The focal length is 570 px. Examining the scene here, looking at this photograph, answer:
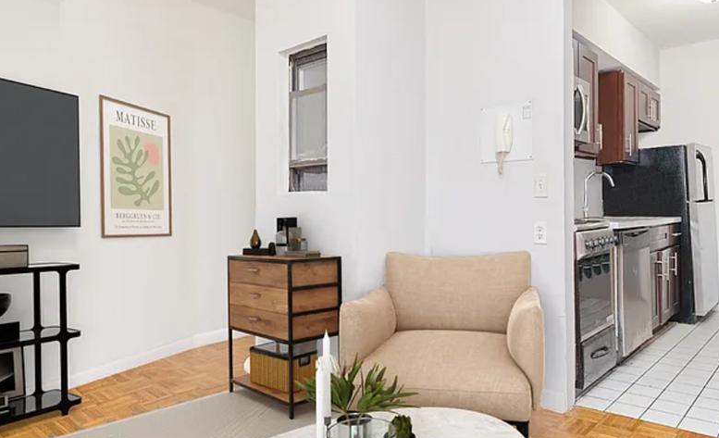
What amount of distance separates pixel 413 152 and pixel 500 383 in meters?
1.68

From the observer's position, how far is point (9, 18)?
3343 mm

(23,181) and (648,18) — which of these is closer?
(23,181)

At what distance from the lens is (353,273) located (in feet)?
10.2

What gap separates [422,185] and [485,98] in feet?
2.06

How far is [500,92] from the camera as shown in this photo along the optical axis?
124 inches

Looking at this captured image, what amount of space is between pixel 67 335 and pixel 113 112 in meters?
1.50

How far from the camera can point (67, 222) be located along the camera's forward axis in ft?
11.1

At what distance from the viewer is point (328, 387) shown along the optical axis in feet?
4.38

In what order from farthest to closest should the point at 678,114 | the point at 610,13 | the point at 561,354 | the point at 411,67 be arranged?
the point at 678,114
the point at 610,13
the point at 411,67
the point at 561,354

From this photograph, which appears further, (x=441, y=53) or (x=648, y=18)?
(x=648, y=18)

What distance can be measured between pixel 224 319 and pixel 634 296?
10.5 ft

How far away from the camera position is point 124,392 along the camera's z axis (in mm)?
3394

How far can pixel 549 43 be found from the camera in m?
2.94

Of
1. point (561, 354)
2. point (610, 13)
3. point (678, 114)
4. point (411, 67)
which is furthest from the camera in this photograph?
point (678, 114)

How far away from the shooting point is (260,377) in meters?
3.19

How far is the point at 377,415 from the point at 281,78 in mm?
2450

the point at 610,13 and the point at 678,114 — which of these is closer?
the point at 610,13

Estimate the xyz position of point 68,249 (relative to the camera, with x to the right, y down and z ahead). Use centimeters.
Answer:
(-168, 20, 355)

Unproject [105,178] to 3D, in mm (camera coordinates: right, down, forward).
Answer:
(-1576, -239, 3833)

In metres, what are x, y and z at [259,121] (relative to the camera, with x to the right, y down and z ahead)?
(-0.60, -0.59, 3.71)

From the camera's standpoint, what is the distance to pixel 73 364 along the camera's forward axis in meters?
3.52

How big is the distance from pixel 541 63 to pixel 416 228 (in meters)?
1.14
